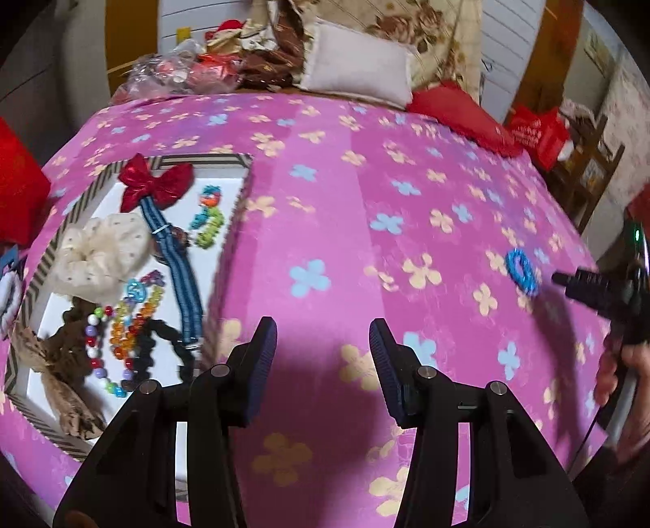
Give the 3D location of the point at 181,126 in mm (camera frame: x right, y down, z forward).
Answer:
(-283, -281, 390)

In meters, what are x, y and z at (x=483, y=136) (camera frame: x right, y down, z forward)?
(0.497, -0.397, 0.575)

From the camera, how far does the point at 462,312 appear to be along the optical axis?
22.2cm

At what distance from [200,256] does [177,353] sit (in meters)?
0.095

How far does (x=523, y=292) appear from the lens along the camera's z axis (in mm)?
253

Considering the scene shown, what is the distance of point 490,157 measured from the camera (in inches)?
21.32

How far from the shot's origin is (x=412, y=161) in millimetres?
400

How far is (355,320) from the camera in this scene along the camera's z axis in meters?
0.204

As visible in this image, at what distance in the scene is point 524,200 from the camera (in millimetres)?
430

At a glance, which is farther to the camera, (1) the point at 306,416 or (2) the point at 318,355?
(2) the point at 318,355

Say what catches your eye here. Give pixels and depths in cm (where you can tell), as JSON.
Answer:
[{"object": "red bow", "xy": [157, 185], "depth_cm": 24.2}, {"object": "striped box", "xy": [238, 191]}, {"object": "pink flowered bedspread", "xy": [366, 183], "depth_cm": 32.6}]

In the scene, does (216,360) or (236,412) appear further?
(216,360)

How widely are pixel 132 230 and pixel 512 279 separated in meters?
0.450

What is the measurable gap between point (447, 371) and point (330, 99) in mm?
638

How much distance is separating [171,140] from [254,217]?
0.282m

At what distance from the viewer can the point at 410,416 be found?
64 millimetres

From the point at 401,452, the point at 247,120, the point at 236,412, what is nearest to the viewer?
the point at 236,412

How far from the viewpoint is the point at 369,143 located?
1.334 feet
